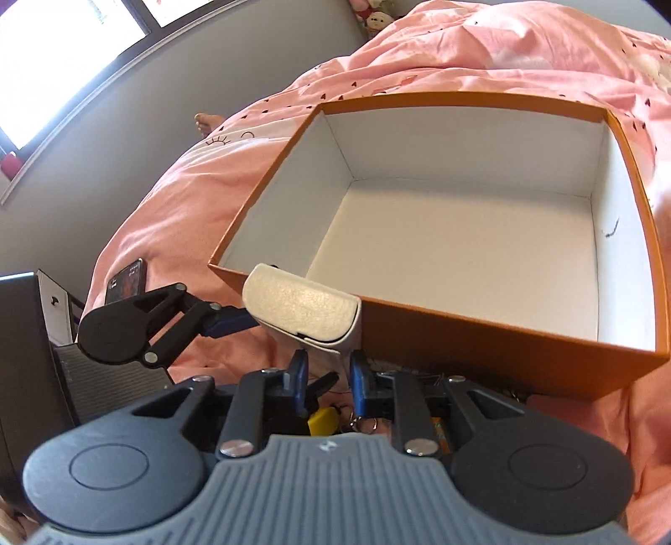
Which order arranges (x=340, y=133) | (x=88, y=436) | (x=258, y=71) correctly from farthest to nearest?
(x=258, y=71)
(x=340, y=133)
(x=88, y=436)

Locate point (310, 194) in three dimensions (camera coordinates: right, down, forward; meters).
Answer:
(-0.020, -0.089, 0.313)

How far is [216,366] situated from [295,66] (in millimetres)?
1682

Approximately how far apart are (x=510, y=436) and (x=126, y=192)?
1399mm

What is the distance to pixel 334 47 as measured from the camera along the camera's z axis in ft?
4.970

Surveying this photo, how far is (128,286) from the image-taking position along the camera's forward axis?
28.5 centimetres

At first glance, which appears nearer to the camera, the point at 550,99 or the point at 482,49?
the point at 550,99

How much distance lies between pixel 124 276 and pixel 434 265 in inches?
12.79

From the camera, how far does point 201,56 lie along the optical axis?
1047 mm

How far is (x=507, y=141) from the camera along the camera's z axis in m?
0.242

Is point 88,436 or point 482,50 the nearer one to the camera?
point 88,436

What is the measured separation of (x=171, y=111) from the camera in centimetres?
106.8

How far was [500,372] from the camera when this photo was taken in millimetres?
151

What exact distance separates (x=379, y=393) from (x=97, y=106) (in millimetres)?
1378

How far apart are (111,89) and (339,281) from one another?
4.162ft

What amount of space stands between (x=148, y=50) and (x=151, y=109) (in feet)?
0.918

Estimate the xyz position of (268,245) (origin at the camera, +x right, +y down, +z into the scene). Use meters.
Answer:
(-0.054, -0.032, 0.270)

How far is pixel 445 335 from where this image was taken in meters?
0.140

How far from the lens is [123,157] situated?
0.996 m

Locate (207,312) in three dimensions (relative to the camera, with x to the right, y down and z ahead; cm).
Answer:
(-6.9, 1.7, 16.6)

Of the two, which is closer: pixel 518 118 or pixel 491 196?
pixel 518 118

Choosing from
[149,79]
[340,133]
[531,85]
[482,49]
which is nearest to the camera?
[340,133]

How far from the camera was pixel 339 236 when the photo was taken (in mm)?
342
